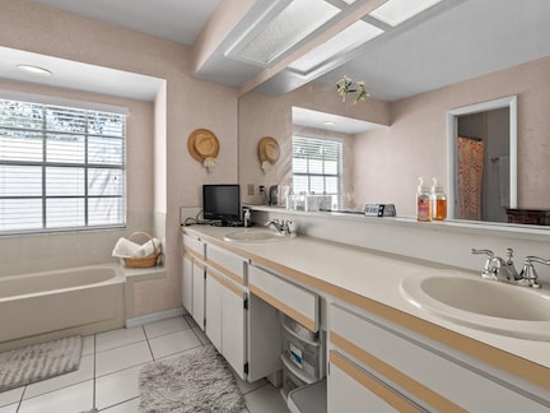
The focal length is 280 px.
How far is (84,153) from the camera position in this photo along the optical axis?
3215mm

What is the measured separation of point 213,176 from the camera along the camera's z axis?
3.00 meters

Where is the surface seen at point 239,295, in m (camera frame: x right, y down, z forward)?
(-0.19, 0.52, 1.68)

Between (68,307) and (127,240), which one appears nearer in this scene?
(68,307)

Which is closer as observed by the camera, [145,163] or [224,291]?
[224,291]

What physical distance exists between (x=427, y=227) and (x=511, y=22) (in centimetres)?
84

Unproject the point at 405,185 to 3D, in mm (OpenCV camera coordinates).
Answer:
(652, -106, 1329)

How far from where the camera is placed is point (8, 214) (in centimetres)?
295

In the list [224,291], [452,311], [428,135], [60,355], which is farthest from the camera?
[60,355]

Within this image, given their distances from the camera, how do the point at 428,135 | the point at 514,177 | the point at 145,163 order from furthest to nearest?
1. the point at 145,163
2. the point at 428,135
3. the point at 514,177

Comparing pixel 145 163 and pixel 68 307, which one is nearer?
pixel 68 307

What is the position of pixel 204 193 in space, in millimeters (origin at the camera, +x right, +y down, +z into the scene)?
(-706, -146, 2955)

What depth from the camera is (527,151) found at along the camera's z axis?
2.99 feet

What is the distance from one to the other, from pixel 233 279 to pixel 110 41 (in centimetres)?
238

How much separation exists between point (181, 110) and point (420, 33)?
223 centimetres

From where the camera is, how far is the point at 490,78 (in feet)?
3.29

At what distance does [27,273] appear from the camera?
9.77 ft

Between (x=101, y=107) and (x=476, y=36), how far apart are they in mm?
3462

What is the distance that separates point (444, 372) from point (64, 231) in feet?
11.9

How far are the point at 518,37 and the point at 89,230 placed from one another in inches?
150

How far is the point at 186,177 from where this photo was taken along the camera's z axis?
9.48ft

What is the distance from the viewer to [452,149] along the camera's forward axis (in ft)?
3.74

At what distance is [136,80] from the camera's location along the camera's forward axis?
2795 mm
